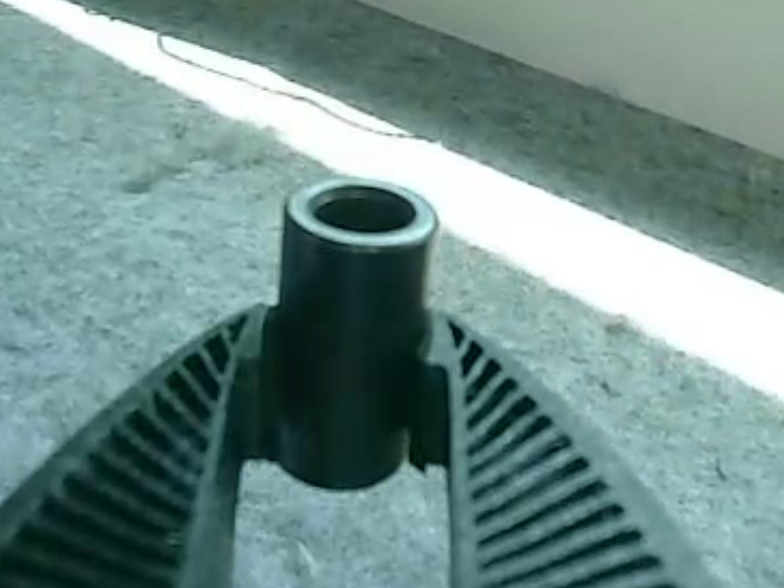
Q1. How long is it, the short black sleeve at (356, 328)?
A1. 3.9 cm.

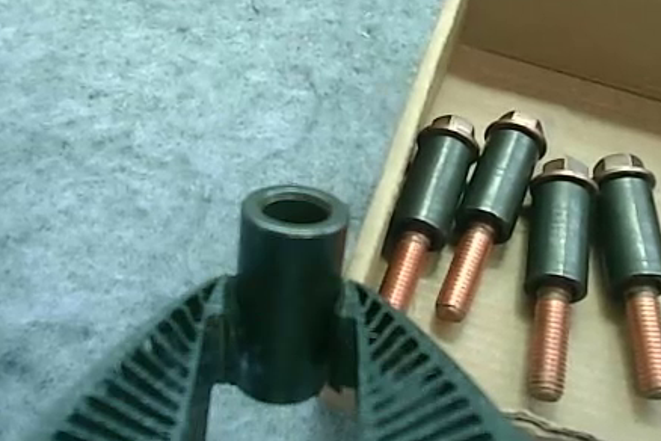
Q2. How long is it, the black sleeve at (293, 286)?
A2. 3.9 cm.

